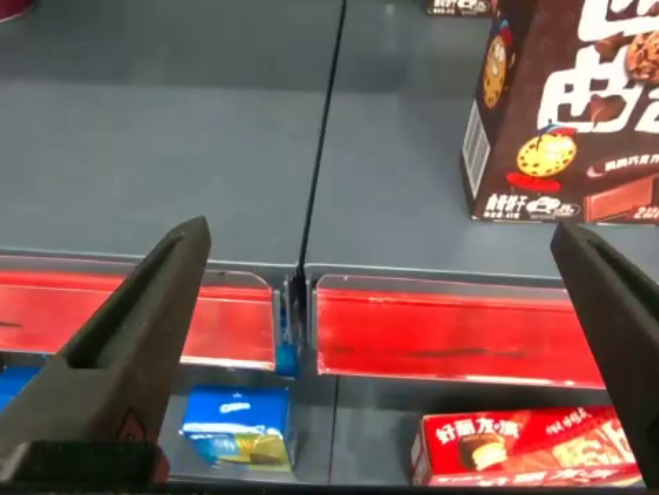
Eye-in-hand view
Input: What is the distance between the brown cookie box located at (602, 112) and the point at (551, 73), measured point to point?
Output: It comes to 2.6 centimetres.
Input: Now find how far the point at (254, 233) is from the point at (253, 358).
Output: Around 5.5 centimetres, point to point.
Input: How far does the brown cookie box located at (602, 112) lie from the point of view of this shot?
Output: The depth is 15.4 centimetres.
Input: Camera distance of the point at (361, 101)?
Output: The point at (361, 101) sits about 26.3 centimetres away.
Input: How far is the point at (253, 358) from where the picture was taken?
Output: The depth is 20.0 centimetres.
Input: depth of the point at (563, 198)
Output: 18.4 centimetres from the camera.
